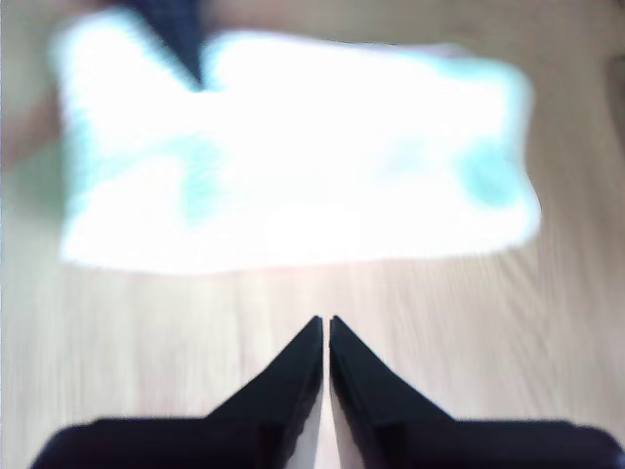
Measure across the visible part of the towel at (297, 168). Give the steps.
True span ≈ 13.1 cm
Opposite edges: (290, 35), (302, 264)
Span in pixels = √((302 − 290)² + (264 − 35)²) = 229 px
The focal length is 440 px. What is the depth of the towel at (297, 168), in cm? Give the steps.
Depth = focal length × true span ÷ span in pixels = 440 × 13.1 ÷ 229 = 25.2 cm
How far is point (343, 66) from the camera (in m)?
0.263
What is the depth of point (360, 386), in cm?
8.9
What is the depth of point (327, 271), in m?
0.231
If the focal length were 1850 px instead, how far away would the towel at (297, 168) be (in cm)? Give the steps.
Depth = focal length × true span ÷ span in pixels = 1850 × 13.1 ÷ 229 = 105.8 cm
